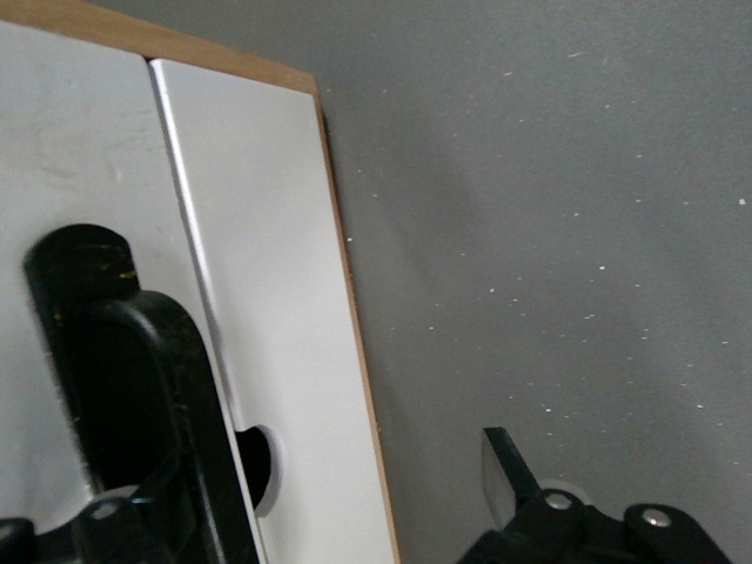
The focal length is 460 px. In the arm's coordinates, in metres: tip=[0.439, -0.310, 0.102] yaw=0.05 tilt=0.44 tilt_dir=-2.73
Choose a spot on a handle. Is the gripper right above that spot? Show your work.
Handle: pixel (141, 400)
Spot straight below the gripper: (442, 348)
Offset right in the picture ≈ -0.045 m
Offset up in the picture ≈ 0.036 m, ignoring height (the point only appears below the landing spot because of the viewpoint)
Picture right, in the arm's axes = (cos(yaw), sin(yaw)) = (cos(0.05), sin(0.05)) = (0.999, 0.050)
Picture up, in the arm's axes = (-sin(yaw), cos(yaw)) = (-0.050, 0.999)
Move = offset right × picture right + offset up × picture up = -0.045 × (0.999, 0.050) + 0.036 × (-0.050, 0.999) = (-0.047, 0.034) m
Target = tip + move = (0.439, -0.310) + (-0.047, 0.034) = (0.392, -0.276) m
Length of the move = √((-0.047)² + 0.034²) = 0.058 m
Lined up (within 0.02 m)? 0.058 ≥ 0.02, so no
